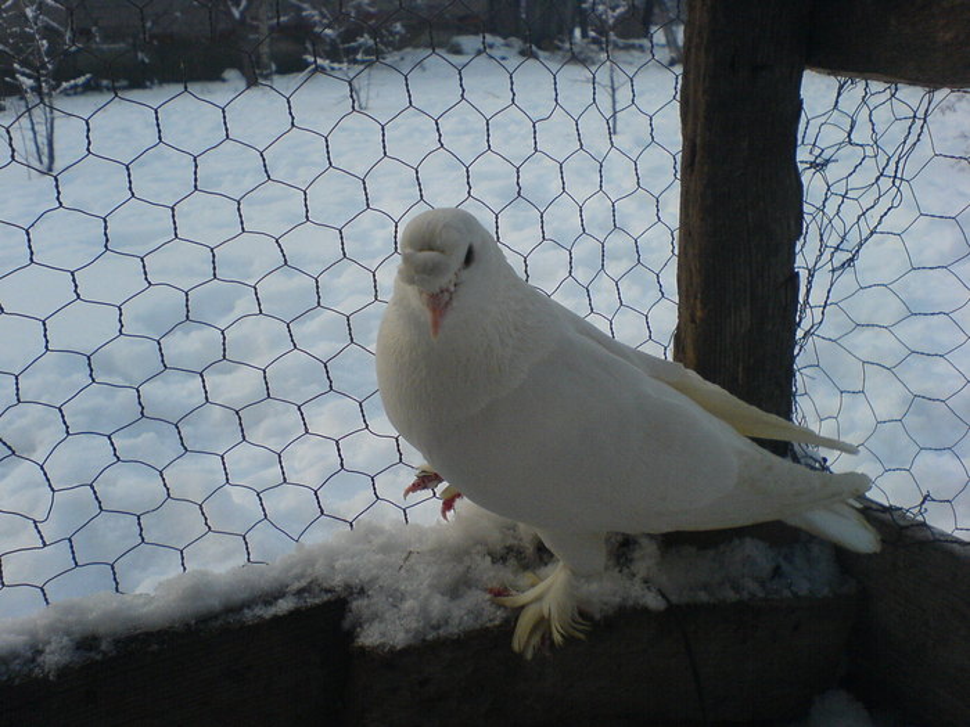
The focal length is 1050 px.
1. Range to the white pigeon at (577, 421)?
56.9 centimetres
